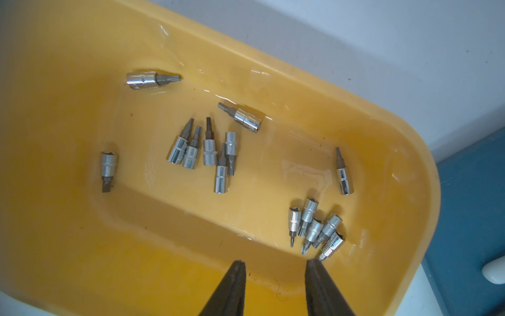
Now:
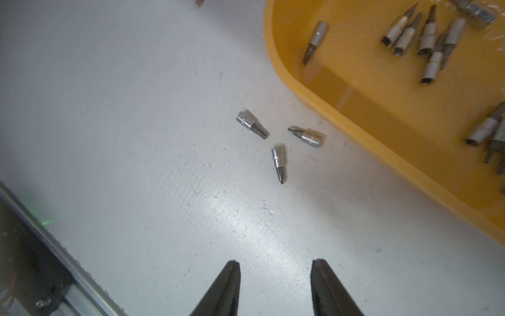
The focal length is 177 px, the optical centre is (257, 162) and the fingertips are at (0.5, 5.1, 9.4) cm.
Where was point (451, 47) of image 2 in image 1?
[231, 158]
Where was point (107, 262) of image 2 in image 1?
out of view
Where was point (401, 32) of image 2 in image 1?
[184, 151]
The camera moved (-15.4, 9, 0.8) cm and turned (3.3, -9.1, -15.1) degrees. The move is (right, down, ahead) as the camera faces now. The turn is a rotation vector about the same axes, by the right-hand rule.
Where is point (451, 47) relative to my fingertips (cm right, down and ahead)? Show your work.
In image 1: (231, 158)
Lens distortion: small
Corrected for the turn = (231, 158) rotated by (-3.3, 9.1, 15.1) degrees = (260, 165)
Disparity in x = 260 − 451 = -191 px
Pixels from centre = 260 − 257 = 3 px
Depth = (focal length × move right − pixels from centre × move ahead) ÷ disparity = (177 × (-15.4) − 3 × 0.8) ÷ (-191) = (-2725.8 − 2.4) ÷ (-191) = -2728.2 ÷ (-191) = 14.3 cm
Right of the camera ≈ 15.7 cm
Down from the camera ≈ -8.8 cm
Offset = (right, down, depth) − fingertips = (15.7, -8.8, 14.3) − (0.5, 5.1, 9.4) = (15.2, -13.9, 4.9) cm
If I closed now, would that point be between the fingertips? no
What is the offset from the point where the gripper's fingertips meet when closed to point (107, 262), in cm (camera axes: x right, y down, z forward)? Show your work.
In image 1: out of view, so can't triangulate
Estimated depth ≈ 21.1 cm
Right of the camera ≈ -18.0 cm
Down from the camera ≈ 11.2 cm
Offset = (right, down, depth) − fingertips = (-18.0, 11.2, 21.1) − (0.5, 5.1, 9.4) = (-18.5, 6.1, 11.7) cm
If I closed now, would that point be between the fingertips? no
